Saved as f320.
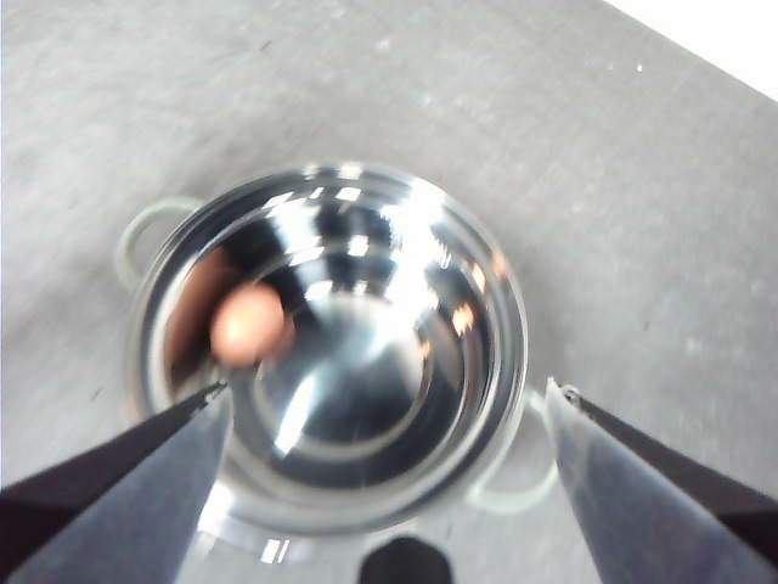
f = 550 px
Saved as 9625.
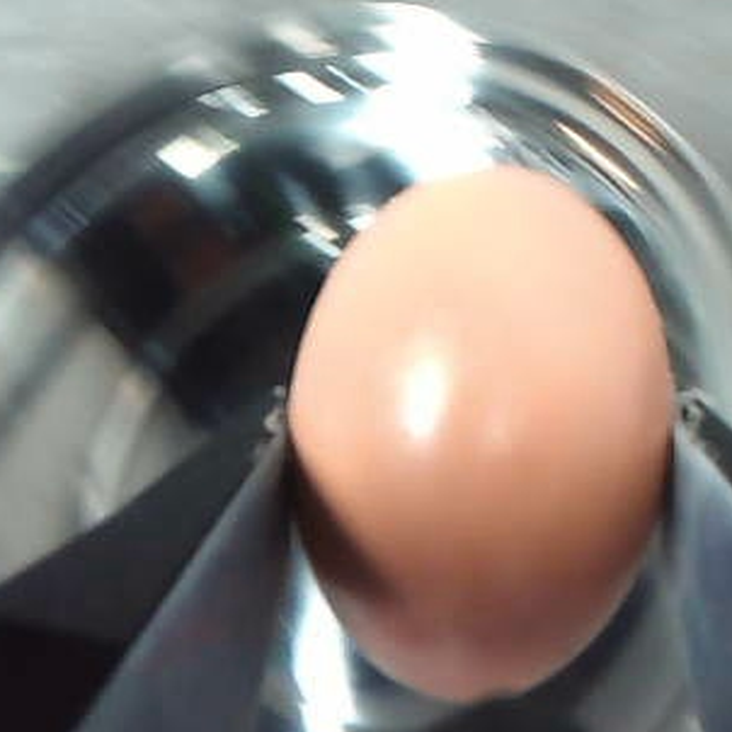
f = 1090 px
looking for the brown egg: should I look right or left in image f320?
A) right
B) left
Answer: B) left
